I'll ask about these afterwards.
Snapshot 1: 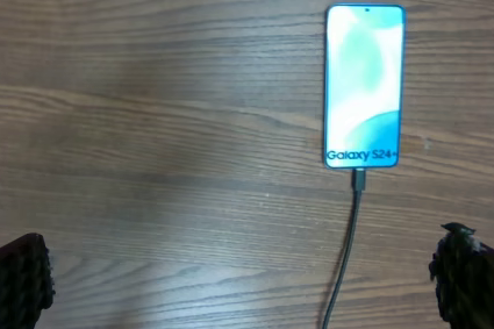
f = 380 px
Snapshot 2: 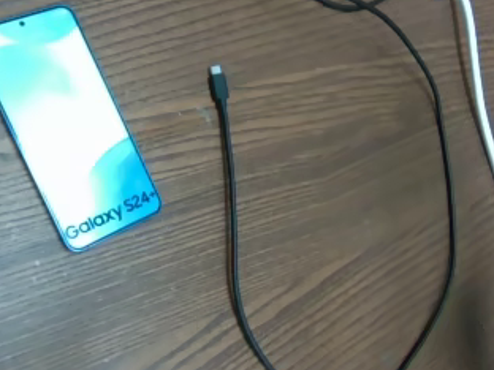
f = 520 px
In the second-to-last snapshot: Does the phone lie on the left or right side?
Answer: Right
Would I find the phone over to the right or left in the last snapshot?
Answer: Left
